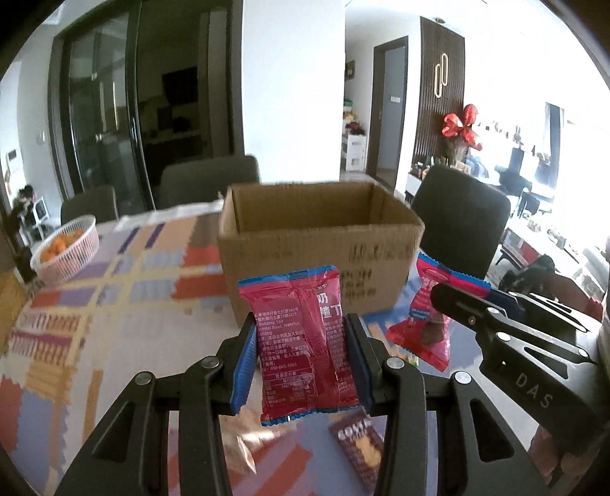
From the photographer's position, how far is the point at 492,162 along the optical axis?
243.3 centimetres

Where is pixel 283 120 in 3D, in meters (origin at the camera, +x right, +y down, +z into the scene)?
(-0.112, -0.809, 1.196)

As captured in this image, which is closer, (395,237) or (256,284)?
(256,284)

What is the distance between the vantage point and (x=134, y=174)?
127.5 centimetres

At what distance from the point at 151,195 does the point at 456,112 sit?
3.136 m

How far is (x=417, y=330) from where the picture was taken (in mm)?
147

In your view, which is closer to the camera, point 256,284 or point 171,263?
point 256,284

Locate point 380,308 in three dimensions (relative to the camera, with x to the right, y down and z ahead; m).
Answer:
(0.114, 0.072, 0.324)

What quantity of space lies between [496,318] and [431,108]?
8.937ft

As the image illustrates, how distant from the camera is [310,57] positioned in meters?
0.971

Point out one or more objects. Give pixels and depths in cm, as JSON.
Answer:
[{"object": "red snack packet", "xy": [305, 343], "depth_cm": 10.4}]

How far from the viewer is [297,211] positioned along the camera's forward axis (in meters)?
0.365

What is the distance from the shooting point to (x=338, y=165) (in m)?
1.428

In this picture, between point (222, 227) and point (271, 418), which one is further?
point (222, 227)

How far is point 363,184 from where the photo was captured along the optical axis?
0.352 metres

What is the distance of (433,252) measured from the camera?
2.425 ft

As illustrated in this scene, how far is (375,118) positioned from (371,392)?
12.355ft

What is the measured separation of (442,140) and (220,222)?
281.2cm
